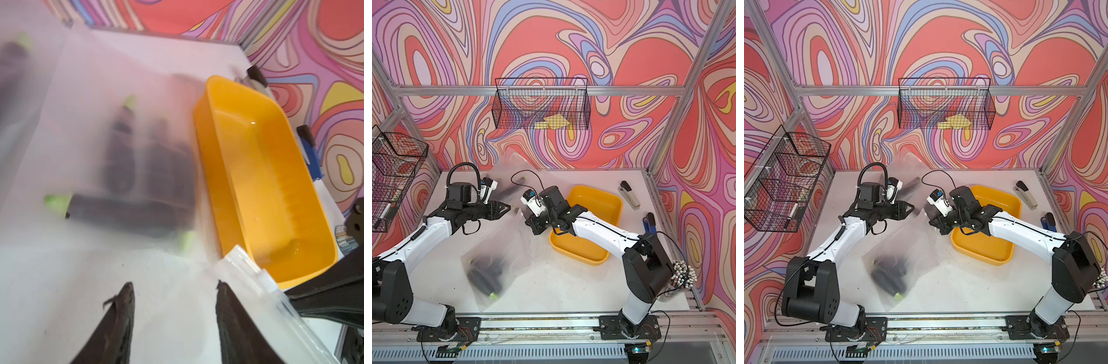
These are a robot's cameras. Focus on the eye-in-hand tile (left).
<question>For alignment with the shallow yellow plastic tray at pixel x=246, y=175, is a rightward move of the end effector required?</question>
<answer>yes</answer>
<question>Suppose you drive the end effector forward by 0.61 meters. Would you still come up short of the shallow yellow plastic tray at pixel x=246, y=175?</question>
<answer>no</answer>
